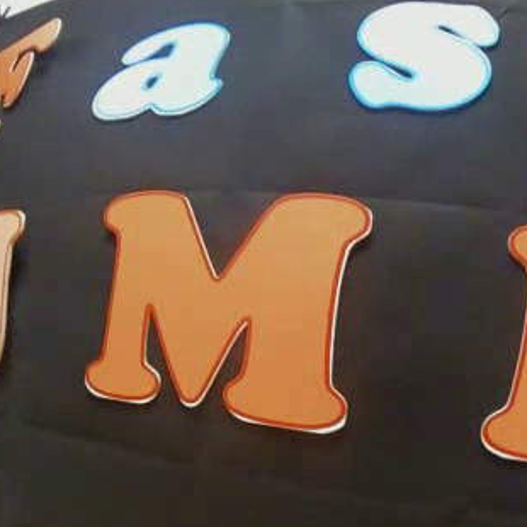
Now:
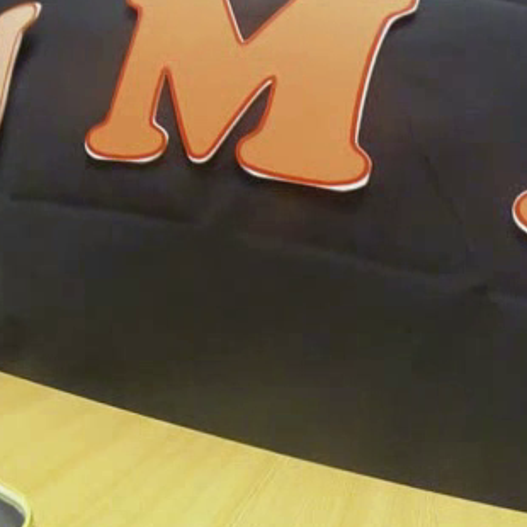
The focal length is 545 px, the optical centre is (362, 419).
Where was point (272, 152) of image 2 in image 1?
[256, 397]
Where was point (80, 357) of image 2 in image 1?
out of view
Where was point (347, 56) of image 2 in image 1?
[313, 293]
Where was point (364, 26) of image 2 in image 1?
[325, 256]
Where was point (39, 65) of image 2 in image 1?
[32, 281]
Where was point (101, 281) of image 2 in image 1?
[114, 505]
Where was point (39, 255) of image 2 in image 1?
[55, 477]
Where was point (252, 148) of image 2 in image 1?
[237, 394]
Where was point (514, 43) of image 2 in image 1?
[465, 253]
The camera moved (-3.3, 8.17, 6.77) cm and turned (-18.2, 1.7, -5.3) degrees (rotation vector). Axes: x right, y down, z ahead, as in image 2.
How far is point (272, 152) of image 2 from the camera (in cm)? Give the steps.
Same point in image 1: (256, 397)
Lens distortion: too large to triangulate
Estimated depth ≈ 50.7 cm
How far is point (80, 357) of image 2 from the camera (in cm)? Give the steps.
Same point in image 1: out of view, so can't triangulate
Estimated depth ≈ 67.7 cm
